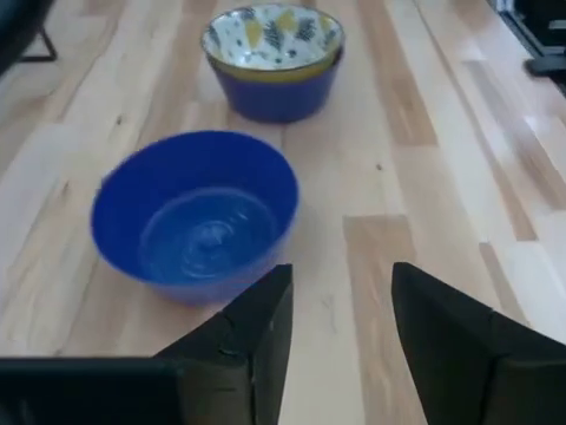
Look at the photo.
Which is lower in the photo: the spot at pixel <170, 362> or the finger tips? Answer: The spot at pixel <170, 362>
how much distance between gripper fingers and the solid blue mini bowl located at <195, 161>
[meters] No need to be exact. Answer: ~0.19 m
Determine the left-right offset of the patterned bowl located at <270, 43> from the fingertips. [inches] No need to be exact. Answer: Left by 2 in
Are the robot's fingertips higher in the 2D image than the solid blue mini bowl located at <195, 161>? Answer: No
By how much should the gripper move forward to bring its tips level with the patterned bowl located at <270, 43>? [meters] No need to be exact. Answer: ~0.31 m
